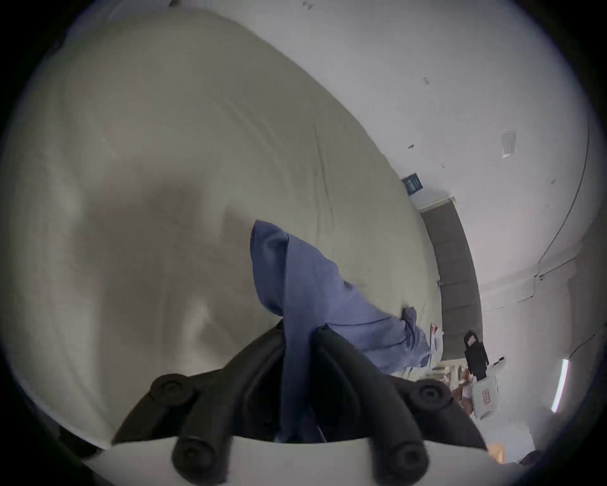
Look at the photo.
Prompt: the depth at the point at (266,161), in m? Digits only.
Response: 0.232

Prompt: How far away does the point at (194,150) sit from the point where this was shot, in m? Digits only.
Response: 0.160

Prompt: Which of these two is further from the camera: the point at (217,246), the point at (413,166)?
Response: point at (413,166)

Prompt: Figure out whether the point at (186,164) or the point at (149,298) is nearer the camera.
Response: point at (149,298)

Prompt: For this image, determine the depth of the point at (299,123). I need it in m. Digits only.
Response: 0.329

